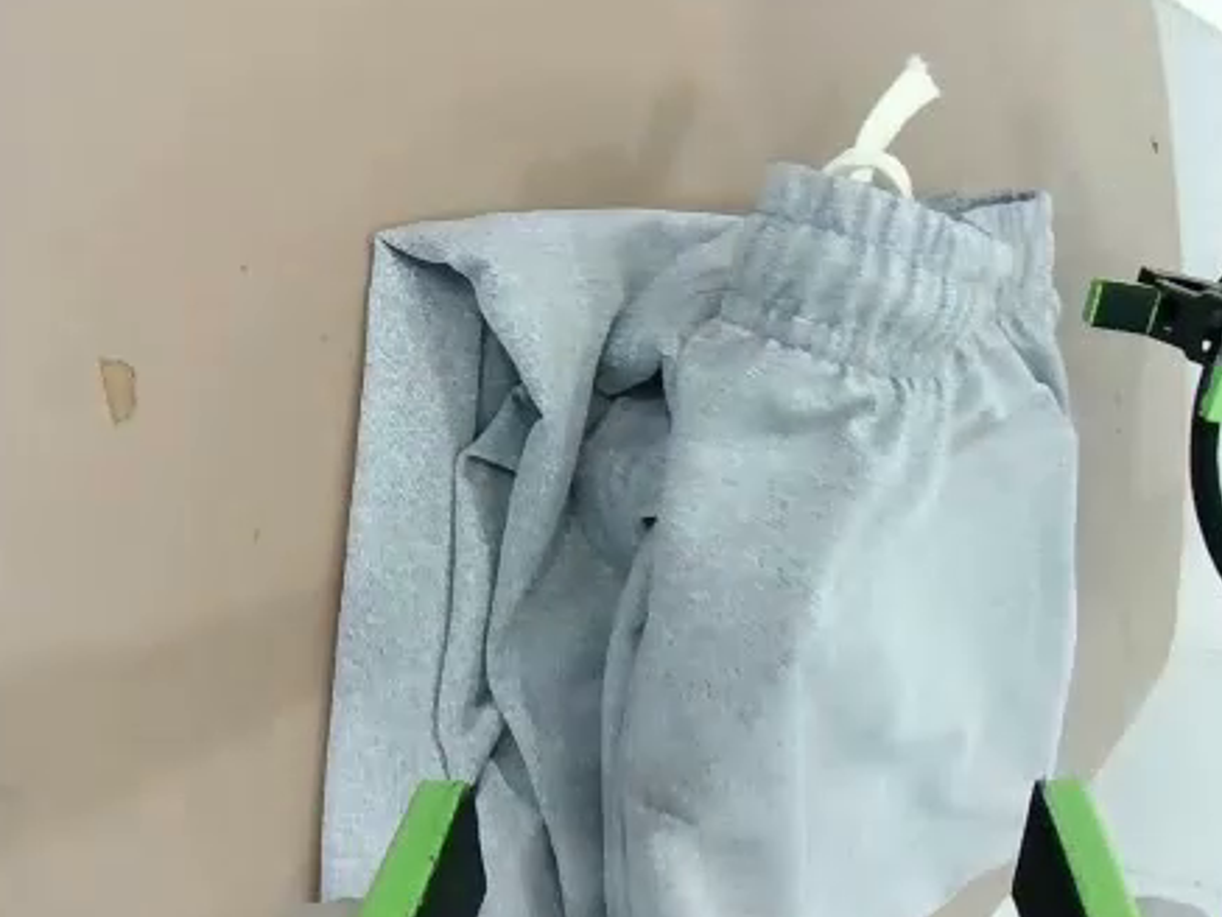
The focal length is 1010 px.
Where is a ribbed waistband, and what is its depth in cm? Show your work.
Position in the image: (862, 275)
Endpoints: (882, 370), (902, 198)
Span in pixels = √((902 - 882)² + (370 - 198)²) = 173 px
Actual span ≈ 4.0 cm
Distance = focal length · actual span / span in pixels = 1010 · 4.0 / 173 = 23.4 cm
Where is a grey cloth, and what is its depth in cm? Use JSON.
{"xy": [708, 554], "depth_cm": 22.1}
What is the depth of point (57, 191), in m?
0.165
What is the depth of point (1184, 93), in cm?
136.4
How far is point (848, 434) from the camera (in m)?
0.222
